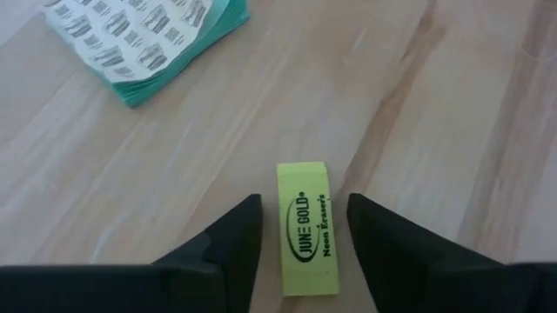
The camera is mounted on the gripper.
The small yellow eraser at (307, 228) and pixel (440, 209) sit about 5.1 cm from each other.
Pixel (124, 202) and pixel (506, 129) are 15.9 cm apart.
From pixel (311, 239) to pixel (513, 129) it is 9.3 cm.
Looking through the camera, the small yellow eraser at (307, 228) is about 10.4 cm away.
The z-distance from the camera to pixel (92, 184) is 12.0 cm.
